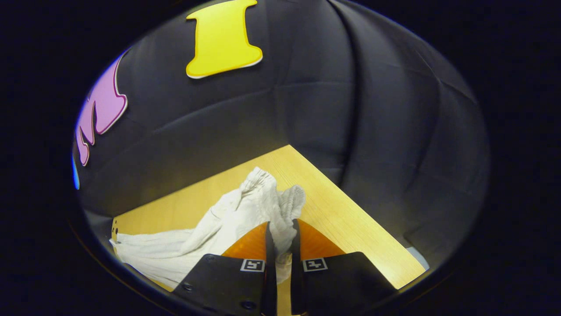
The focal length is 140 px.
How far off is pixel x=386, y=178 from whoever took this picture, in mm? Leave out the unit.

383

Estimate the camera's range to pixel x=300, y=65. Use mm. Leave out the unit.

260

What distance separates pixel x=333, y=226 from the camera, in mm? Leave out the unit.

222

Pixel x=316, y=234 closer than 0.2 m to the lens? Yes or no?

yes

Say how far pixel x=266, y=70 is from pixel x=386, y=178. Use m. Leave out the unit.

0.513

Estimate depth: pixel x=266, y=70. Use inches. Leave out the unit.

9.5

